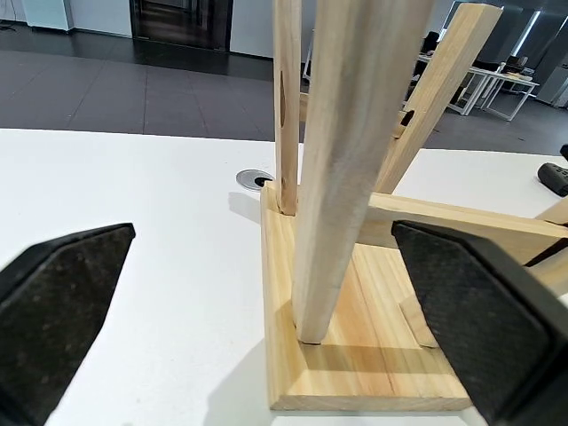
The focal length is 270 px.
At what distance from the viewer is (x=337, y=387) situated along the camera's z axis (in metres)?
0.17

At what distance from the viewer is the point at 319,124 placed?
0.08 m

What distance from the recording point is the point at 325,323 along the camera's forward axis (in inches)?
6.62

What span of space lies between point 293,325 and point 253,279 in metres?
0.07

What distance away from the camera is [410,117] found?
0.780 feet

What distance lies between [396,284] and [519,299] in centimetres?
21.8

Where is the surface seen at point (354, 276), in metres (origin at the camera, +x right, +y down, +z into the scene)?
(0.068, 0.049, 0.253)

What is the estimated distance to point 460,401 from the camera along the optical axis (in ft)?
0.59

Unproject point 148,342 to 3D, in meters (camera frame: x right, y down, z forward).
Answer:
(-0.096, 0.084, 0.193)

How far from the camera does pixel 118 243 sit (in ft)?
0.29

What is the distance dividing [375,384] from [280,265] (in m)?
0.11

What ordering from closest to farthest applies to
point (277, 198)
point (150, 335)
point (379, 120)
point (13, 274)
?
point (13, 274) < point (379, 120) < point (150, 335) < point (277, 198)

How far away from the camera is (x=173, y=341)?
19.7cm

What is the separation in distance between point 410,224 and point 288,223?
20.3 cm

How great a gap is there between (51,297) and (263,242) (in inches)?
8.94

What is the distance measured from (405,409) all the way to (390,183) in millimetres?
179

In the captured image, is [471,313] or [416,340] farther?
[416,340]

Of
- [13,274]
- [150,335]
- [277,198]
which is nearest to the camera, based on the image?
[13,274]

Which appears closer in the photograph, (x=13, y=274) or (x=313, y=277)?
(x=13, y=274)

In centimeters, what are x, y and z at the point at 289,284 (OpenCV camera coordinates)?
(0.6, 5.0, 22.3)

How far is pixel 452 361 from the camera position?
0.224 ft

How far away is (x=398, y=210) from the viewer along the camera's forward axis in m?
0.10
